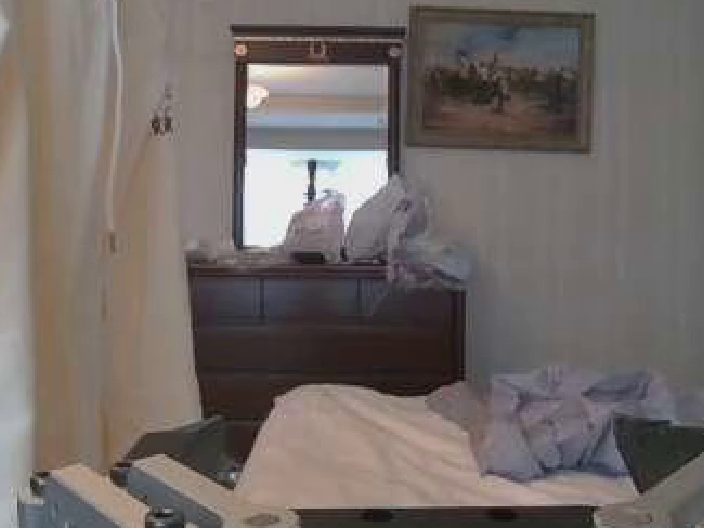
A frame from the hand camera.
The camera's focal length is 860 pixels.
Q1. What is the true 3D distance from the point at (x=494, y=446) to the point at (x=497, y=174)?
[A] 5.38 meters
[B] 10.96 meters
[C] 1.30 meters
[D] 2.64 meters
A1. D

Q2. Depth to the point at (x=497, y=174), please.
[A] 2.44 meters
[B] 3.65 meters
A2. B

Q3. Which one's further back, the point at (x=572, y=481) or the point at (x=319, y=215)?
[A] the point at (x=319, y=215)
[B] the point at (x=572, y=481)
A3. A

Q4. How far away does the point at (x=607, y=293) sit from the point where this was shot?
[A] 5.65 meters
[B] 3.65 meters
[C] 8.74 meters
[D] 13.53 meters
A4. B

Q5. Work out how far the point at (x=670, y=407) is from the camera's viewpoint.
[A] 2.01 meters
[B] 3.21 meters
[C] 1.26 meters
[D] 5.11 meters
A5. C

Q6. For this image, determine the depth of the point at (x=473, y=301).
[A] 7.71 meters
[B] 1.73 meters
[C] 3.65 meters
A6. C

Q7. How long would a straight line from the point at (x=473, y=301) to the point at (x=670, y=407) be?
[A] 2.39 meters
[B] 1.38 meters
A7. A

